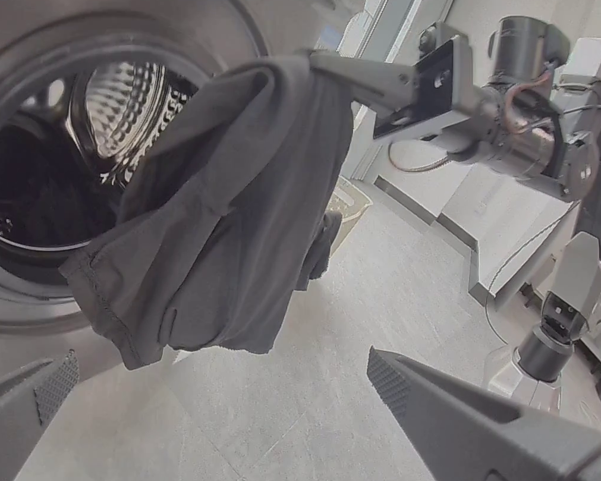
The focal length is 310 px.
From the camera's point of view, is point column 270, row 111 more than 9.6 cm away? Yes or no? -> Yes
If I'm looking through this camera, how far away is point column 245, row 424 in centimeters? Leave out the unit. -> 63.8
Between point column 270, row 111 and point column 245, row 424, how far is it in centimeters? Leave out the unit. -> 68.2
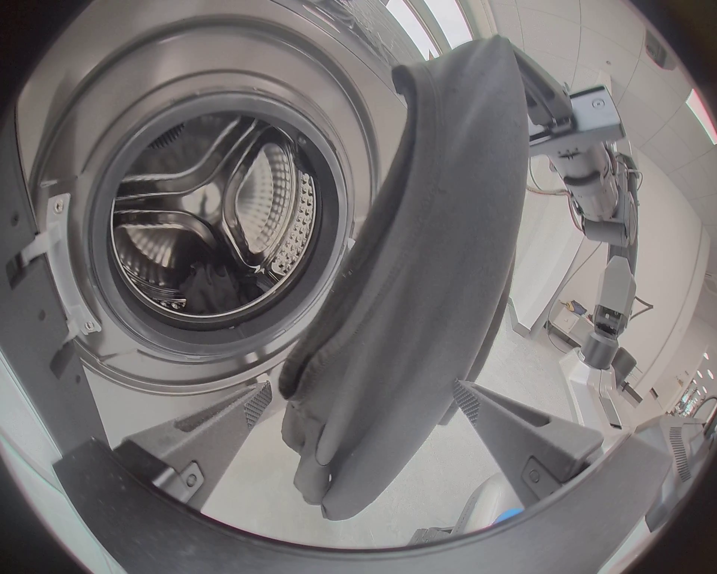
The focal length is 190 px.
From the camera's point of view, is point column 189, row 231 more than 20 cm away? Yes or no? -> Yes
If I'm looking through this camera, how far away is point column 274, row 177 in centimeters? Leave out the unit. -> 45.4
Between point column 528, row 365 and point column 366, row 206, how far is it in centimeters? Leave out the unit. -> 156.6
